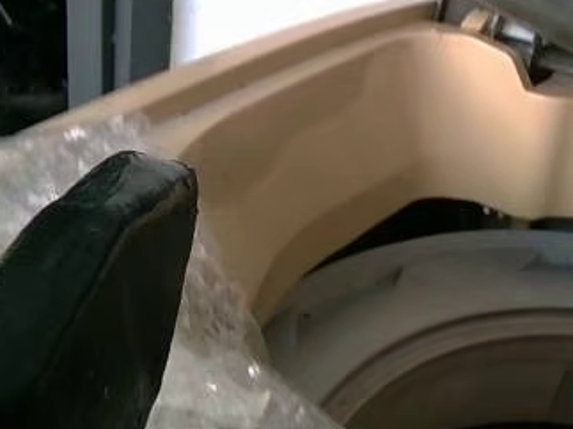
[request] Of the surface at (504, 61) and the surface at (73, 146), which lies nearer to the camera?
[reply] surface at (73, 146)
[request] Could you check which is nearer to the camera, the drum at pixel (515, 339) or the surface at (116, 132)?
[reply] surface at (116, 132)
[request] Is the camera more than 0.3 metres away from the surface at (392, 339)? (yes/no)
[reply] yes
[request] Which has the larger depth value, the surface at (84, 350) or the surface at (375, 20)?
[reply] surface at (375, 20)
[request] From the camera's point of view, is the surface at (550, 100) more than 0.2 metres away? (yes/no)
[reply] yes
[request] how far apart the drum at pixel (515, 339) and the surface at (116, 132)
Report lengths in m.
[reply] 0.255
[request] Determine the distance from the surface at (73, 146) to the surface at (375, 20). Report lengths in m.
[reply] 0.211
